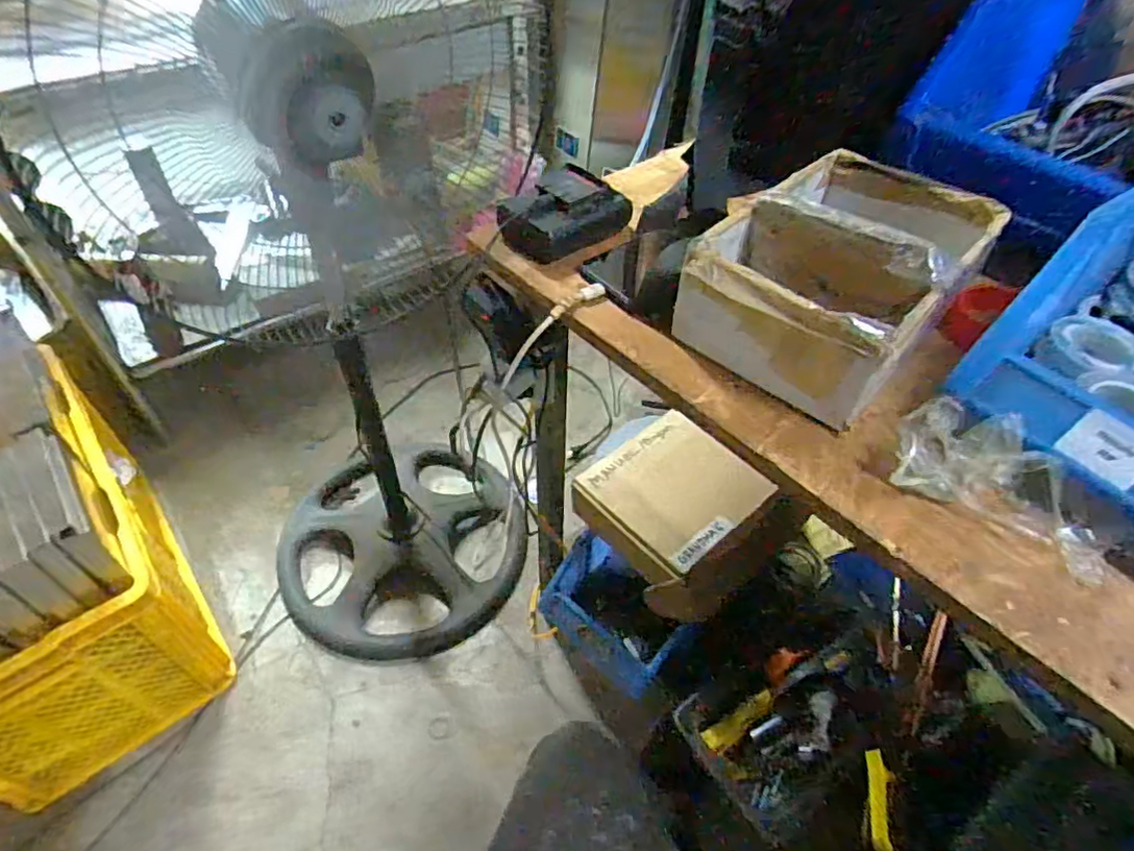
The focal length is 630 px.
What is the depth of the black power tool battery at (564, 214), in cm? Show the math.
Edges: (506, 245), (616, 190)
Real size: about 10.7 cm
Size in pixels = sqrt((616 - 506)^2 + (245 - 190)^2) = 123 px
Distance from the camera = focal length * real size / size in pixels = 630 * 10.7 / 123 = 54.8 cm
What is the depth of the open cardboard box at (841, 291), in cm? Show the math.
Edges: (903, 169), (770, 395)
Real size: about 19.3 cm
Size in pixels = sqrt((903 - 770)^2 + (395 - 169)^2) = 262 px
Distance from the camera = focal length * real size / size in pixels = 630 * 19.3 / 262 = 46.4 cm
